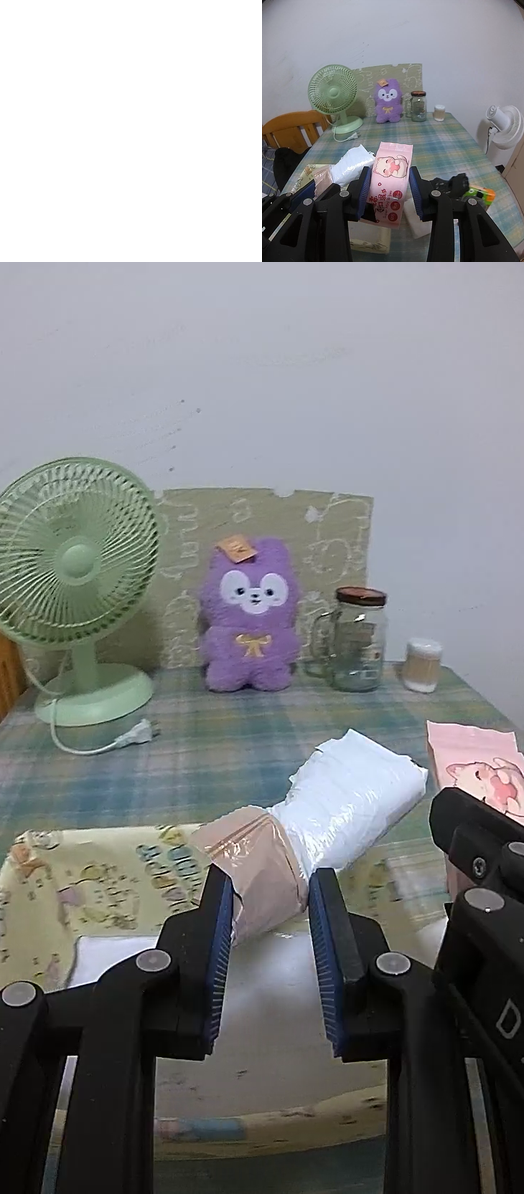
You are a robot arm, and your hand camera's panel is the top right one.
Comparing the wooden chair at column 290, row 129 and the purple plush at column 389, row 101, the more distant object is the wooden chair.
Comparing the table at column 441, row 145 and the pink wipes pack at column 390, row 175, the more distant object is the table.
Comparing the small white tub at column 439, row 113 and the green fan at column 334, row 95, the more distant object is the small white tub.
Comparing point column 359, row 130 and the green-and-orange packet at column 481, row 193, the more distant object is point column 359, row 130.
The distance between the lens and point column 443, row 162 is 34.9 centimeters.
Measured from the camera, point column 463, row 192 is 19.1 centimeters away.
